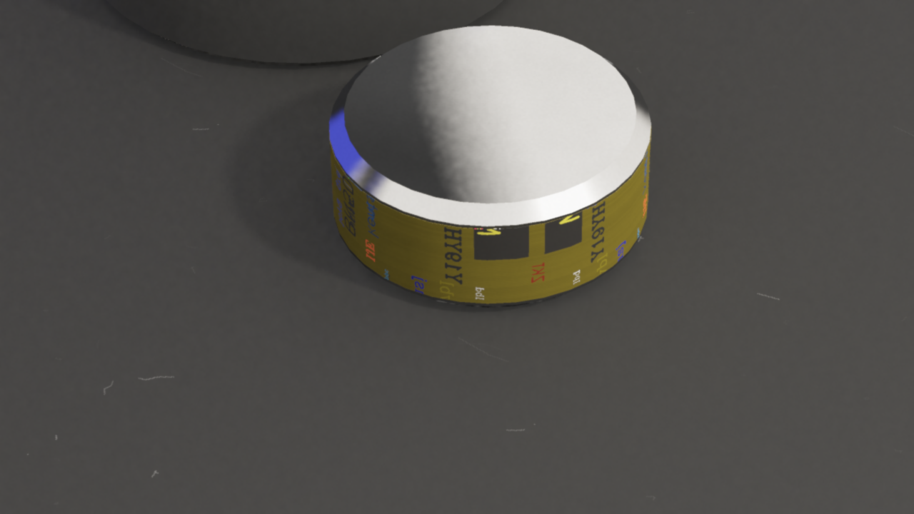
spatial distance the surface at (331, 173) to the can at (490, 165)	4.8 centimeters
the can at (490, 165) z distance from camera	67.4 centimeters
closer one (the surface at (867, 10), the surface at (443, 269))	The surface at (443, 269)
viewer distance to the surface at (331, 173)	69.7 centimeters
